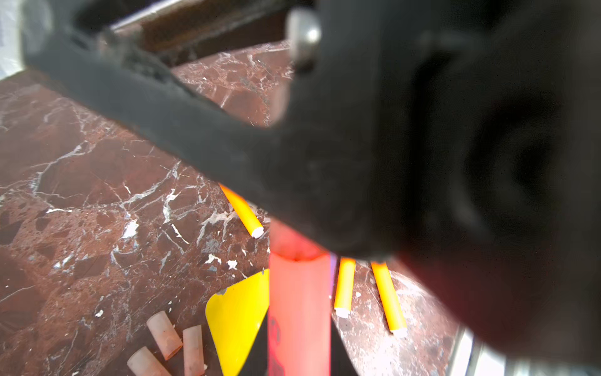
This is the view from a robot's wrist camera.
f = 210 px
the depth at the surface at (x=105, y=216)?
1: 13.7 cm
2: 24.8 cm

2: 24.8 cm

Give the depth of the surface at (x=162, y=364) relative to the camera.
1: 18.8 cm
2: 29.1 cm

1: 18.8 cm

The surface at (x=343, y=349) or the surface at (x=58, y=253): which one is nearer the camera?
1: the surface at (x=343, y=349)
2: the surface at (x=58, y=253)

1: the surface at (x=343, y=349)

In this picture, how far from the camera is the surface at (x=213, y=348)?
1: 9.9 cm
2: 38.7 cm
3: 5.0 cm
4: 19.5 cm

4: 19.5 cm

